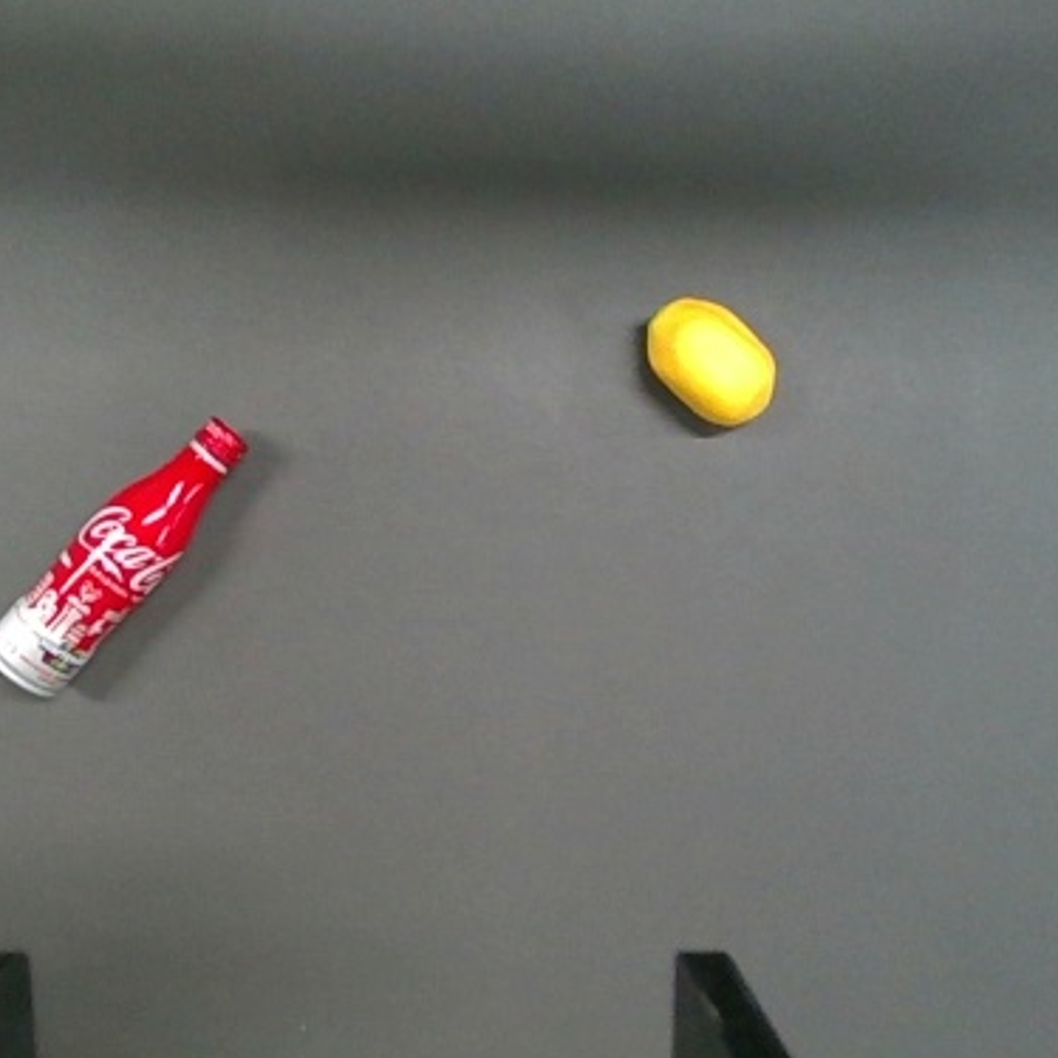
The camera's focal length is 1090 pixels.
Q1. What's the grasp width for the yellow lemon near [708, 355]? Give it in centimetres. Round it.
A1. 5 centimetres

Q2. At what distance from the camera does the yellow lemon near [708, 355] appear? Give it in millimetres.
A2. 605 millimetres

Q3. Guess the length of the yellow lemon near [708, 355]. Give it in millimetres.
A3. 80 millimetres

